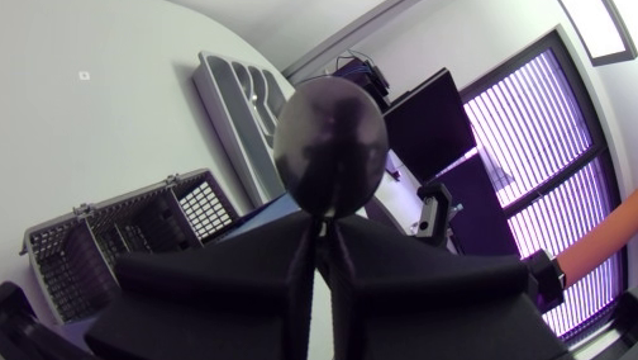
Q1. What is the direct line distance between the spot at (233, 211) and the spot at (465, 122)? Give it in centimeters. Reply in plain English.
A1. Measured point to point, the spot at (233, 211) and the spot at (465, 122) are 145.4 cm apart.

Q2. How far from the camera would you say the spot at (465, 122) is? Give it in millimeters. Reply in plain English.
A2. In this image, the depth of the spot at (465, 122) is roughly 1404 mm.

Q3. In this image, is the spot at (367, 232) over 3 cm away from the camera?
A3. Yes

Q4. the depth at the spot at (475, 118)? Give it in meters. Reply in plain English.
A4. The spot at (475, 118) appears at a camera distance of 2.074 m.

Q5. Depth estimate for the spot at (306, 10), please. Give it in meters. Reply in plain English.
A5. Along the camera's viewing axis, the spot at (306, 10) is 1.000 m out.

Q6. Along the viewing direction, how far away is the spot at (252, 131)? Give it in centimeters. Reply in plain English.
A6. From the lens, the spot at (252, 131) is about 57.1 cm away.

